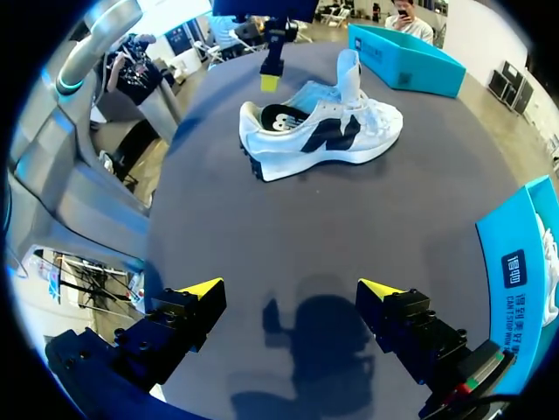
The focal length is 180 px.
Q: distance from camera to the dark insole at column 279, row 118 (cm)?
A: 24.8
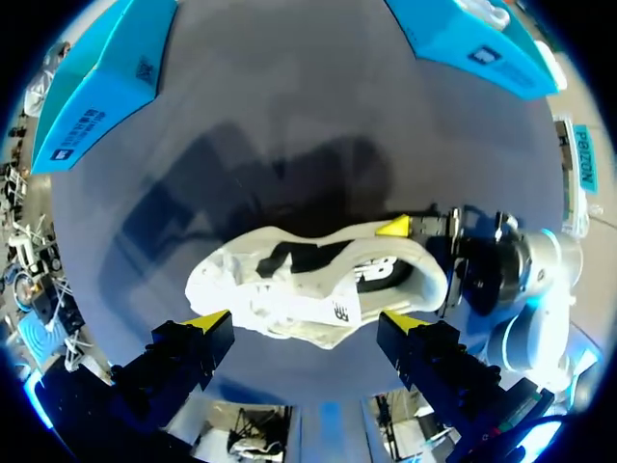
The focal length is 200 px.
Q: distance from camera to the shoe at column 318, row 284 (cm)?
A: 15.5
